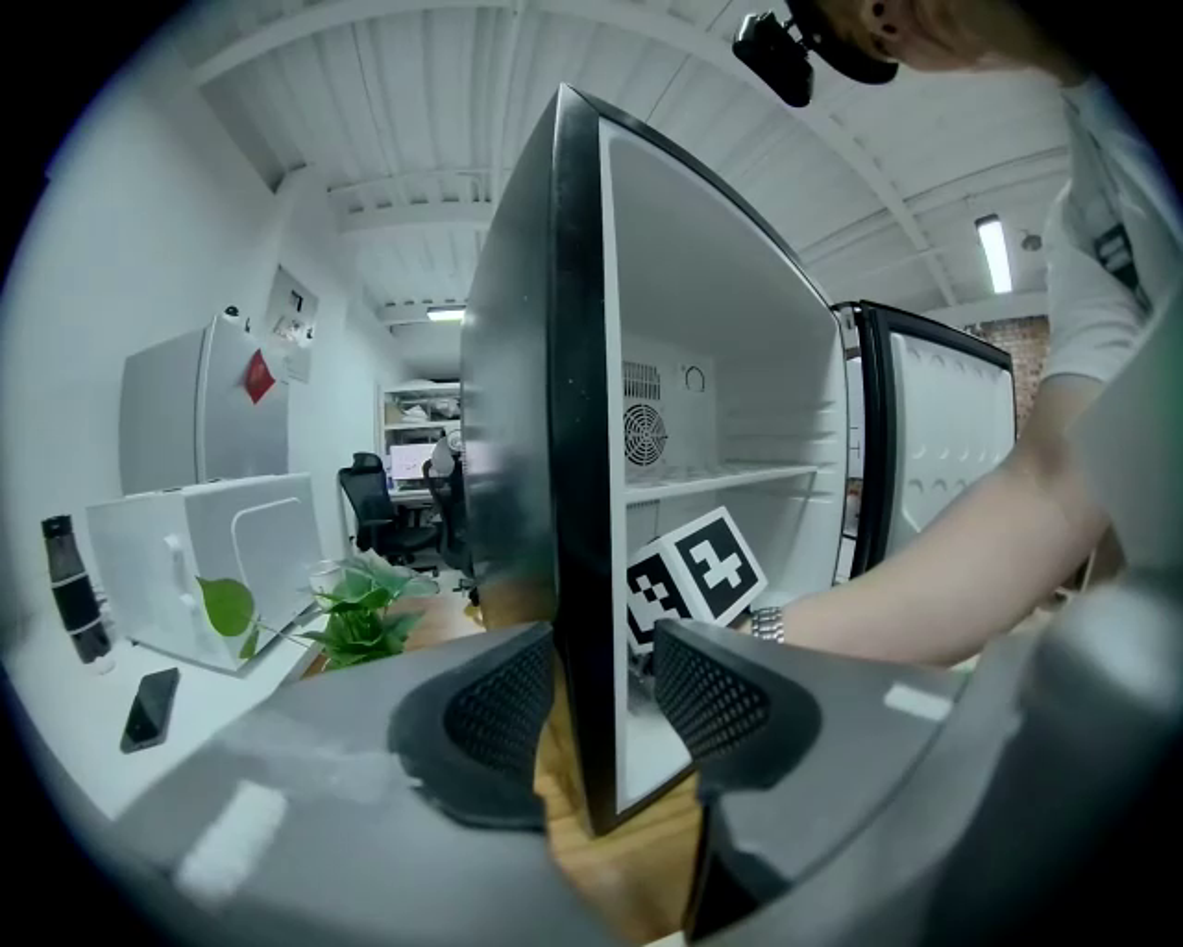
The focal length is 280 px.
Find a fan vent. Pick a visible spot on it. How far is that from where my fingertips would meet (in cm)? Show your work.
Where the fingertips would meet: pixel (621, 608), depth ≈ 11.0 cm
Fan vent: pixel (647, 439), depth ≈ 36.5 cm
Ahead = object depth − fingertip depth = 36.5 − 11.0 = 25.5 cm
Right of the fingertips ≈ 5.2 cm
Down from the fingertips ≈ -10.8 cm
Total distance = √(ahead² + right² + down²) = √(25.5² + 5.2² + (-10.8)²) = 28.2 cm
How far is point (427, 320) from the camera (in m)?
2.844
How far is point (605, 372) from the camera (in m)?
0.092
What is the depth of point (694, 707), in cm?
7.2
